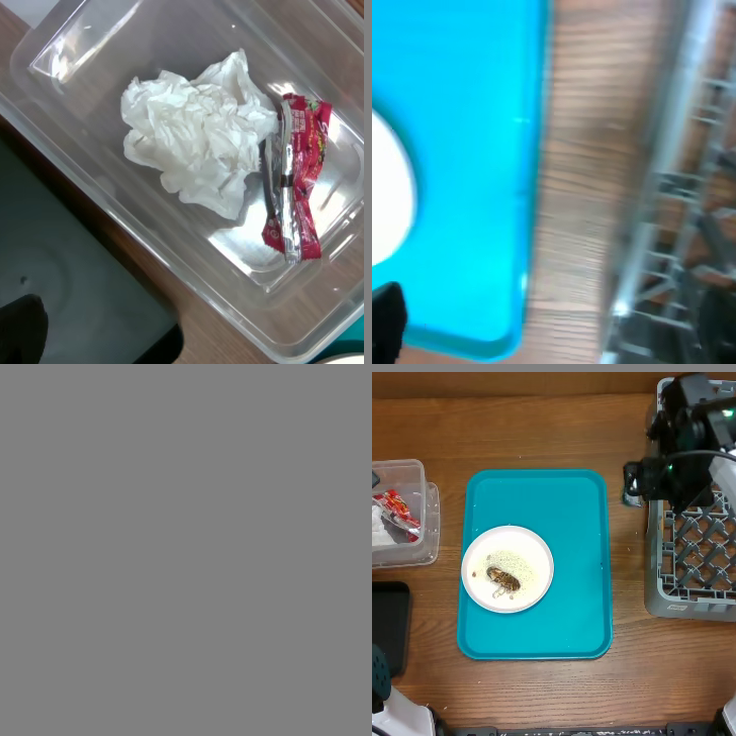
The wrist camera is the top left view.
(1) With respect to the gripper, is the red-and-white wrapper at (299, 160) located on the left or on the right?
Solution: right
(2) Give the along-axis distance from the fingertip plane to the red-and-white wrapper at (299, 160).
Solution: 0.190 m.
